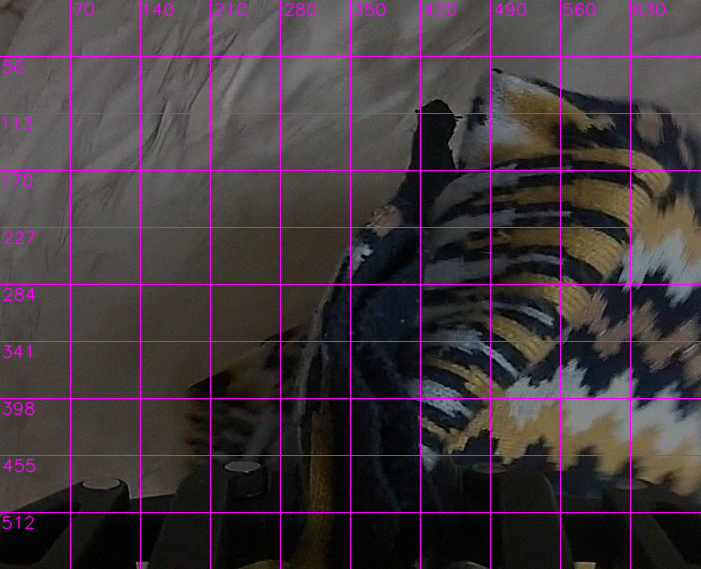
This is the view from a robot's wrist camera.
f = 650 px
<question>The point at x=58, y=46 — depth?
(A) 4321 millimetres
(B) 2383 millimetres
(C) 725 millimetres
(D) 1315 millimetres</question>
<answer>(C) 725 millimetres</answer>
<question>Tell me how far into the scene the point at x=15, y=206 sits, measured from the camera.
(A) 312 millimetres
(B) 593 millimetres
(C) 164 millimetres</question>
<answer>(B) 593 millimetres</answer>
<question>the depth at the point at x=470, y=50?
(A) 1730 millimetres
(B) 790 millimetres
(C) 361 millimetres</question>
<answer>(C) 361 millimetres</answer>
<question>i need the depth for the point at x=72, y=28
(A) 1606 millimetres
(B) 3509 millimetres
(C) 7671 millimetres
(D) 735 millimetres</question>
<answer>(D) 735 millimetres</answer>
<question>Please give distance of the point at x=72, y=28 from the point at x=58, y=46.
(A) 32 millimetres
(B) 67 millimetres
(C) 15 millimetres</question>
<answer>(A) 32 millimetres</answer>
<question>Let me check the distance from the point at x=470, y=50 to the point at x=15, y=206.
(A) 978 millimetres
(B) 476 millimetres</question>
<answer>(B) 476 millimetres</answer>
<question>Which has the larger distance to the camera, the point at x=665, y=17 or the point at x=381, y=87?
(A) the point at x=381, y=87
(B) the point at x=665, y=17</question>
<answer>(A) the point at x=381, y=87</answer>
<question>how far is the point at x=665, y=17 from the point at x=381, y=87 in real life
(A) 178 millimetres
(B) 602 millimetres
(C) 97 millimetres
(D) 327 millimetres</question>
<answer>(A) 178 millimetres</answer>
